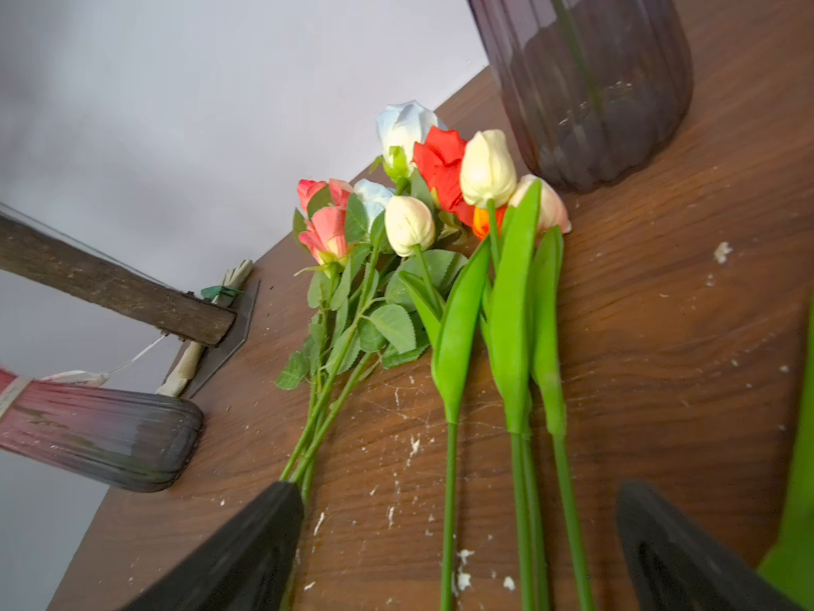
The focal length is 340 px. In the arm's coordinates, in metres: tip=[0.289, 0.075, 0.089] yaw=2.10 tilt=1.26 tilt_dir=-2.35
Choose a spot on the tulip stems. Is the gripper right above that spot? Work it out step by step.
Tulip stems: pixel (521, 503)
Where the gripper would land: (573, 544)
Offset right in the image ≈ -0.014 m
Offset up in the image ≈ 0.014 m
Image right, in the arm's axes = (cos(yaw), sin(yaw)) = (cos(2.10), sin(2.10)) = (-0.505, 0.863)
Image up, in the arm's axes = (-sin(yaw), cos(yaw)) = (-0.863, -0.505)
Move = offset right × image right + offset up × image up = -0.014 × (-0.505, 0.863) + 0.014 × (-0.863, -0.505) = (-0.005, -0.019) m
Target = tip + move = (0.289, 0.075) + (-0.005, -0.019) = (0.284, 0.056) m
Distance to move = √((-0.005)² + (-0.019)²) = 0.01965 m
Lined up (within 0.02 m)? 0.01965 < 0.02, so yes
